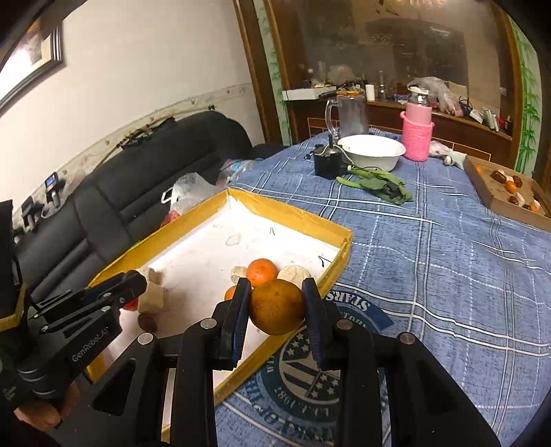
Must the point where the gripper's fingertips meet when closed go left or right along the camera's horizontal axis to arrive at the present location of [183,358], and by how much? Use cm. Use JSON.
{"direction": "left", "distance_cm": 3.0}

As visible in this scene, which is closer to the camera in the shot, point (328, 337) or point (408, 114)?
point (328, 337)

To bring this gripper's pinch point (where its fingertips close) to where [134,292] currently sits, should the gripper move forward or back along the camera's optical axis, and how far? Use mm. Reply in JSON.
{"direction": "forward", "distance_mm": 19}

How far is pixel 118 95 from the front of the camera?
0.753 metres

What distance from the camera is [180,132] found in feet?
3.126

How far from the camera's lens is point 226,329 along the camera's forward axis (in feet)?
0.239

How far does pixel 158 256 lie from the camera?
0.291m

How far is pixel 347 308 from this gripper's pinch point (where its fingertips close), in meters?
0.112

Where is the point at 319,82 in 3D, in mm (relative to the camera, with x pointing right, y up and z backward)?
(271, 864, -1008)

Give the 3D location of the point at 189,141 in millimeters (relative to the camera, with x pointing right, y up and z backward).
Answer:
(-441, 466, -987)

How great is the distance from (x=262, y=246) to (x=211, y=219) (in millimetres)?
114

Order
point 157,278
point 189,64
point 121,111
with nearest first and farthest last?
1. point 157,278
2. point 121,111
3. point 189,64

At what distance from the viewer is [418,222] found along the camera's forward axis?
0.266m

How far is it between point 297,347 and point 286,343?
12 mm

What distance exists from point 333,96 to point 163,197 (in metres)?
0.962

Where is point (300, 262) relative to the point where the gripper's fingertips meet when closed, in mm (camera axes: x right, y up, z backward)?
(32, -4, -129)

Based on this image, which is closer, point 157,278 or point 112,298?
point 112,298

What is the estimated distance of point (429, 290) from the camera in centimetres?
18.6

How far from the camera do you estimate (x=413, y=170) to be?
38.6 centimetres

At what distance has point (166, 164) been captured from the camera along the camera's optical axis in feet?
3.013

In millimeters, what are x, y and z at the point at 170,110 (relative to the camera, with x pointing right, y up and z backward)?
(-622, 715, -1021)

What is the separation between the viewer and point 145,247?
270 millimetres

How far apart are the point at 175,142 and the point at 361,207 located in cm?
98.3

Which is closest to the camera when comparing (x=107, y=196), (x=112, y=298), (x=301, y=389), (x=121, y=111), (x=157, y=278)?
(x=112, y=298)

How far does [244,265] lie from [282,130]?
137.0 cm

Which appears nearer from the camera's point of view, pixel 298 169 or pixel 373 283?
pixel 373 283

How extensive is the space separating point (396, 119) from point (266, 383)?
0.988 metres
